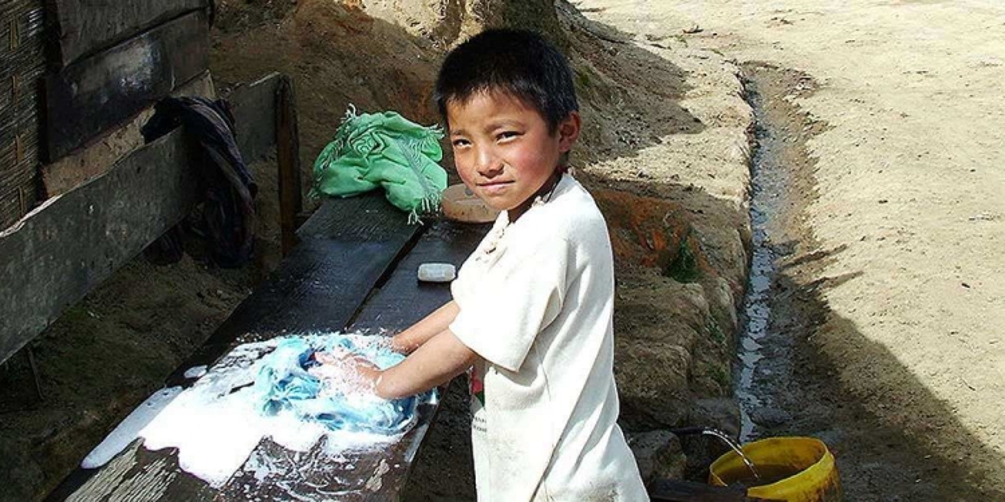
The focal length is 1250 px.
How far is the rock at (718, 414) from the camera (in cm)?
612.5
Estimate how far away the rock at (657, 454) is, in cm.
541.4
